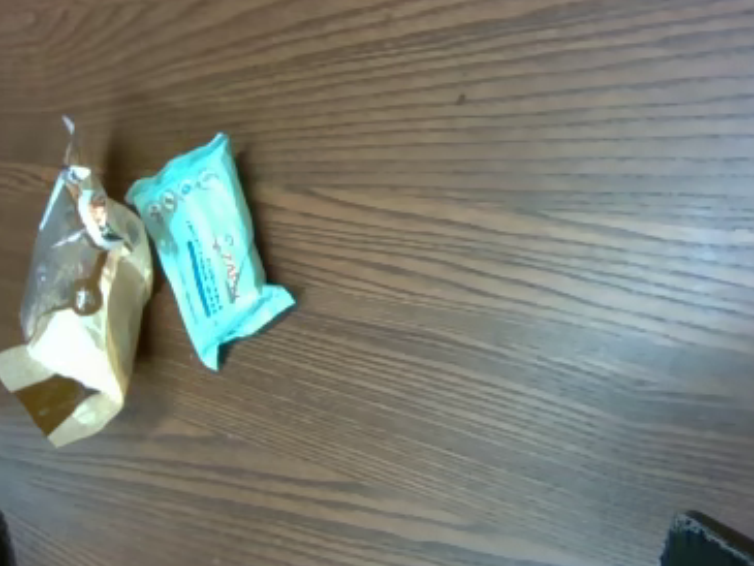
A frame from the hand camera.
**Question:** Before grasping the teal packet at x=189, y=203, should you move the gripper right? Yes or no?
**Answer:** no

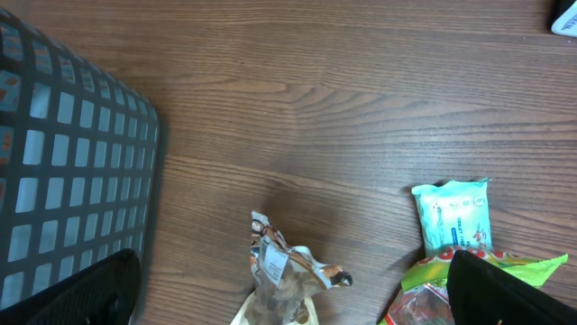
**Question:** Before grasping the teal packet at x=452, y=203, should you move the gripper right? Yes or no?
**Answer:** yes

